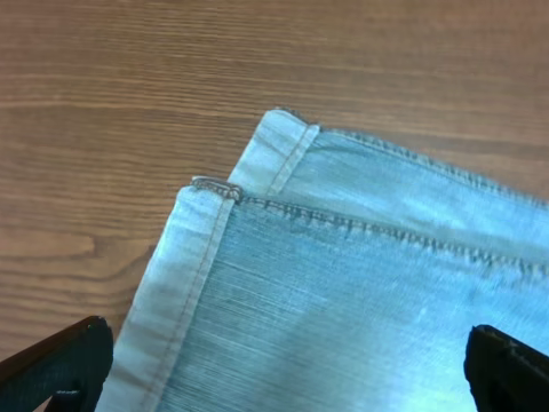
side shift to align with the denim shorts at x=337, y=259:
Right by 3 cm
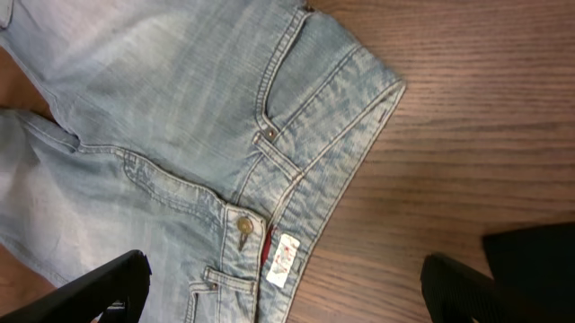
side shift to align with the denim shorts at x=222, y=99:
Left by 6 cm
